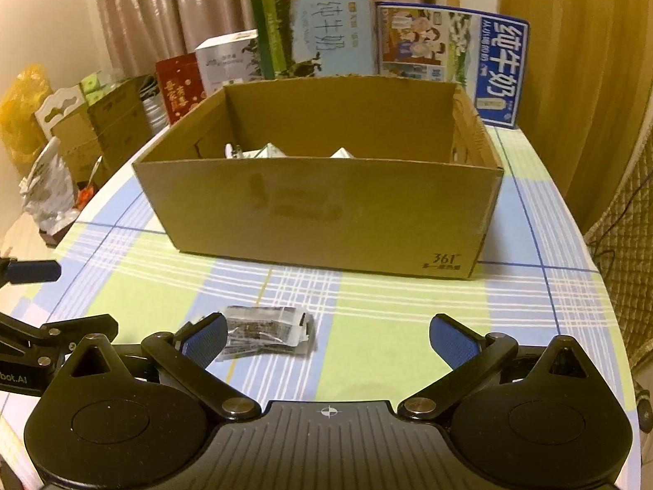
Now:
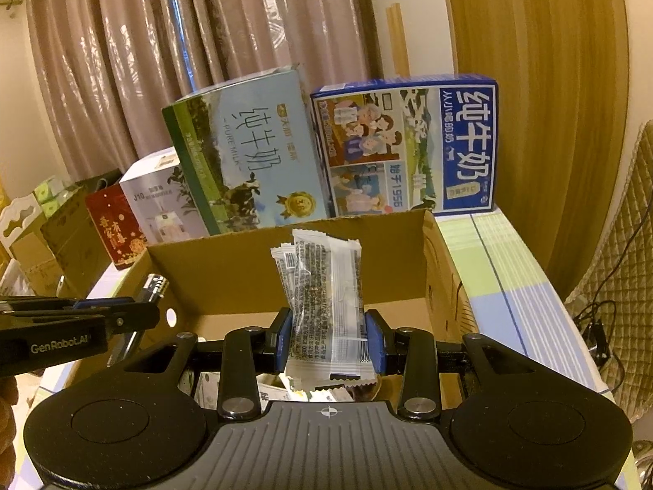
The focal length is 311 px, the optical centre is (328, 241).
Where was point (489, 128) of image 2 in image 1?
[518, 57]
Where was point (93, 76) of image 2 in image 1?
out of view
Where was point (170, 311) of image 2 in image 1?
[228, 146]
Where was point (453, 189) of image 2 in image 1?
[482, 100]
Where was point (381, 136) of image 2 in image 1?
[429, 44]
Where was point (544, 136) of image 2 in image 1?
[569, 86]
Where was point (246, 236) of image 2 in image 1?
[313, 81]
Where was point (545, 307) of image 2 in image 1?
[548, 197]
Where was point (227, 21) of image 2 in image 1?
out of view
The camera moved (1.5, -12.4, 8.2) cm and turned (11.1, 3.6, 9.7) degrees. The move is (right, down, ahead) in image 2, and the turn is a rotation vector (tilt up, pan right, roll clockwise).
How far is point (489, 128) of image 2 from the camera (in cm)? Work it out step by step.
In image 1: (518, 57)
Lens distortion: too large to triangulate
Estimated depth ≈ 40.6 cm
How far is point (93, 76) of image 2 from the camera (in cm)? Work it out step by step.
In image 1: out of view, so can't triangulate
Estimated depth ≈ 107.0 cm
